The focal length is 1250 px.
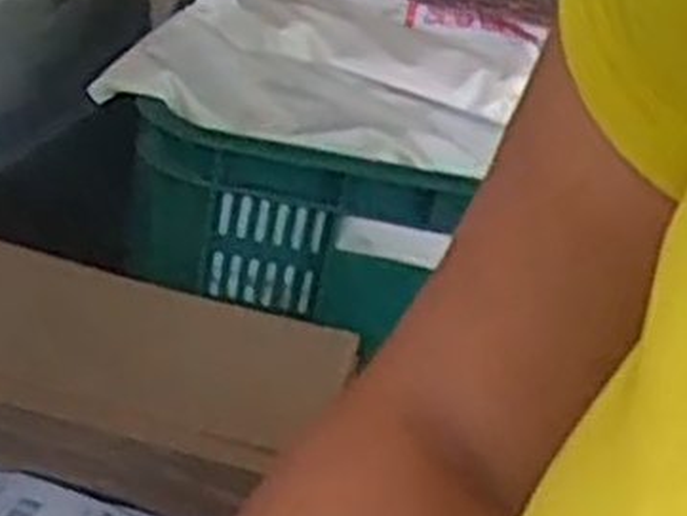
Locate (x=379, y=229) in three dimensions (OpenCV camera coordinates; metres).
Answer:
(0.019, -0.016, 0.730)

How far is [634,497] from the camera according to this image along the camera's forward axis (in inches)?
7.94

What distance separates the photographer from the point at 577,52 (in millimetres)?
265

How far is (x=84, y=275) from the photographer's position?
761 millimetres

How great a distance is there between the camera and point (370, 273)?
2.460 feet

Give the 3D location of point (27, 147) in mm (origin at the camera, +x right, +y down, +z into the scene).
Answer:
(-251, -89, 980)

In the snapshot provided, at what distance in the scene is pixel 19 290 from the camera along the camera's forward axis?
0.736 meters

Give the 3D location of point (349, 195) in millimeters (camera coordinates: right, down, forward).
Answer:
(2, -35, 722)

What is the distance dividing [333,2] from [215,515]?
0.393 metres

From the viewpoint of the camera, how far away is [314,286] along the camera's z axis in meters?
0.769

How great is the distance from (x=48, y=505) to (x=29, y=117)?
38.6 centimetres

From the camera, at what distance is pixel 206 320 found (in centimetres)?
74.8

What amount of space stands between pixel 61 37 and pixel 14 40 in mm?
40

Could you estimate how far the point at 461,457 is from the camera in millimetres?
333

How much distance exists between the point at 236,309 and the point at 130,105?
0.483ft

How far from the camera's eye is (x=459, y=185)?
719 mm
